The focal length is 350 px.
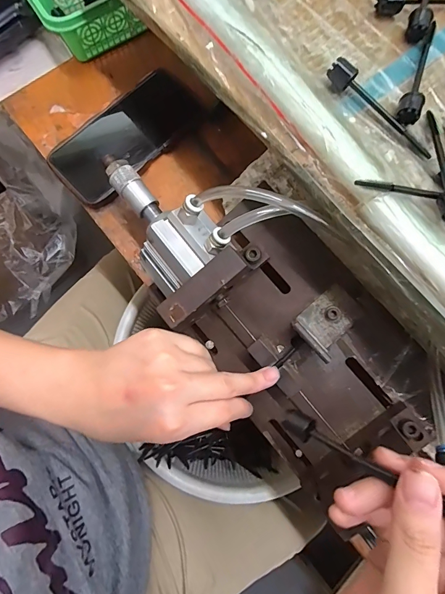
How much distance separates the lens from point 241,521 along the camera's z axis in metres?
0.48

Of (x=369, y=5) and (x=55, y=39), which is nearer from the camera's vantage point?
(x=369, y=5)

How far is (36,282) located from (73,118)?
42.7cm

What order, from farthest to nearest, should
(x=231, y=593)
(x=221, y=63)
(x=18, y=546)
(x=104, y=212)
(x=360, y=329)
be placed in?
(x=231, y=593) → (x=104, y=212) → (x=360, y=329) → (x=221, y=63) → (x=18, y=546)

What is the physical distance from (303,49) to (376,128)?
78 millimetres

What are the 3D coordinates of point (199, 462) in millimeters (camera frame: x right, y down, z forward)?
(-35, 243, 523)

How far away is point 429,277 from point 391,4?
198 millimetres

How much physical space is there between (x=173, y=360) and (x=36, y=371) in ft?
0.31

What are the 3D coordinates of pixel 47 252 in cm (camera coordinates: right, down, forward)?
(-33.2, -8.5, 64.7)

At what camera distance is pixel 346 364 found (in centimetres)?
29.5

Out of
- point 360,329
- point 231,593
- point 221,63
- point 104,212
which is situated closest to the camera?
point 221,63

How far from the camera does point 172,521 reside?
45.8cm

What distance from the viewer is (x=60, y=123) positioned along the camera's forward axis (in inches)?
14.64

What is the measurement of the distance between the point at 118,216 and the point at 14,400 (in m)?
0.20

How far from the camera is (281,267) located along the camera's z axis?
0.30 meters

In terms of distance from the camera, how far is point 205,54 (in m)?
0.24

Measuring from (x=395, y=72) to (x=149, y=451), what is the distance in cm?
48.4

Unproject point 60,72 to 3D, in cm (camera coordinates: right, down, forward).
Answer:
(-18.5, -25.8, 38.3)

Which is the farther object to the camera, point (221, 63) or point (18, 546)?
point (221, 63)

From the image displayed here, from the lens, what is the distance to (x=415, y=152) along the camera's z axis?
23.1 centimetres

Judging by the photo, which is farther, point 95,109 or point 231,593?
point 231,593

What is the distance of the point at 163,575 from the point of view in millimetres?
419

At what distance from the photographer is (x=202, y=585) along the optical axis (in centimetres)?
43.8
